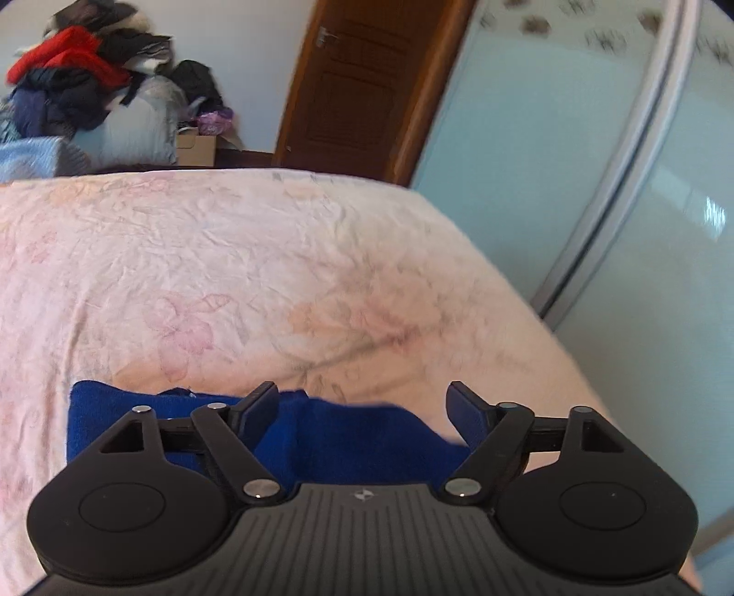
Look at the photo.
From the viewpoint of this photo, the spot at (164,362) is 23.8 centimeters away.
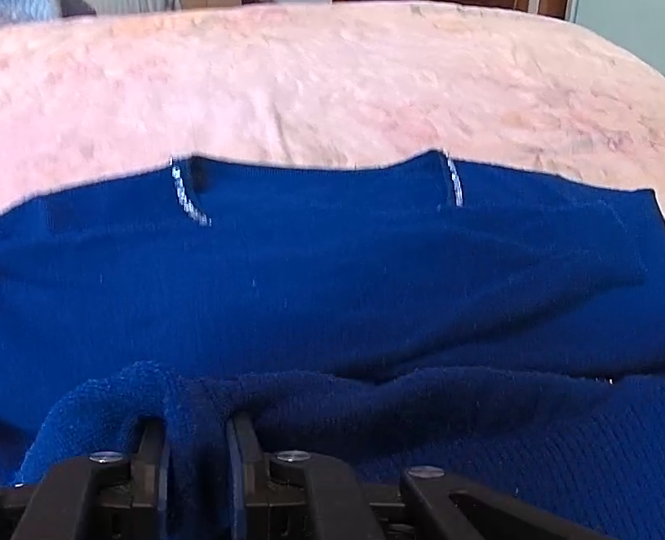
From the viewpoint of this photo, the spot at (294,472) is 10.0 centimeters away.
